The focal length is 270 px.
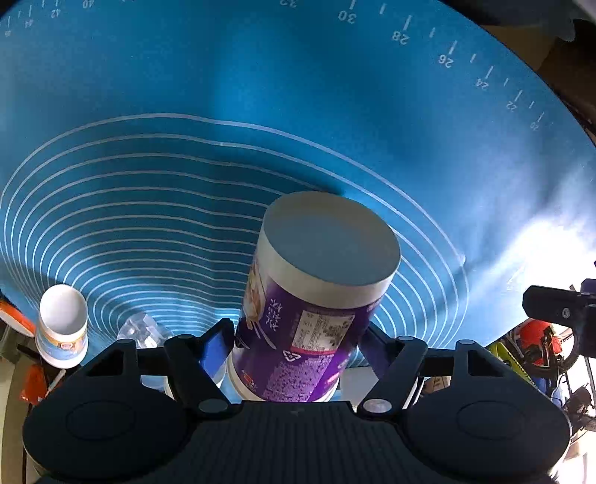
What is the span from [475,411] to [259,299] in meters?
0.08

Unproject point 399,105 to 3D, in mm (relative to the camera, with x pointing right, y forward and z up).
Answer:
(40, 89, 59)

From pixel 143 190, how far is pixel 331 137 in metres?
0.09

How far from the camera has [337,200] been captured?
0.12 m

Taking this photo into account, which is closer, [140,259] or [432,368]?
[432,368]

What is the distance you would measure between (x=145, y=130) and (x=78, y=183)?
0.190 feet

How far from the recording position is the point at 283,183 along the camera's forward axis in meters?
0.12

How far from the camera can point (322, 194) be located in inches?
4.69

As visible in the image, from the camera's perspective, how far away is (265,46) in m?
0.07

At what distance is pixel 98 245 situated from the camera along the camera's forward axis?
152 millimetres

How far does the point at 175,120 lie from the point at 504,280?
24.8 centimetres

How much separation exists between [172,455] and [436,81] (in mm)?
134

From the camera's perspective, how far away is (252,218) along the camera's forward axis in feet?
0.45

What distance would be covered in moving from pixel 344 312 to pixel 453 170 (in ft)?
0.27

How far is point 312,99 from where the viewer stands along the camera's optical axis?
89 millimetres

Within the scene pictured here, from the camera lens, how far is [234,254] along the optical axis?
0.527 feet

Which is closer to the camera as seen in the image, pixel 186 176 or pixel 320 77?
pixel 320 77

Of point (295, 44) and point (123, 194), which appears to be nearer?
point (295, 44)

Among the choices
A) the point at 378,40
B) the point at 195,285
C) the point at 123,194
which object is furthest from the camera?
the point at 195,285

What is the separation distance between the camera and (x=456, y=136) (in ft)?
0.31

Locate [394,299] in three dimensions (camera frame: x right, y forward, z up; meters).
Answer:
(0.075, 0.201, -0.028)

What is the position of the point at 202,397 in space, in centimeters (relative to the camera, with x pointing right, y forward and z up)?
(-2.3, 6.2, -3.4)

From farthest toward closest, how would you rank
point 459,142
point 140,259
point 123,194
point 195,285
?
1. point 195,285
2. point 140,259
3. point 123,194
4. point 459,142
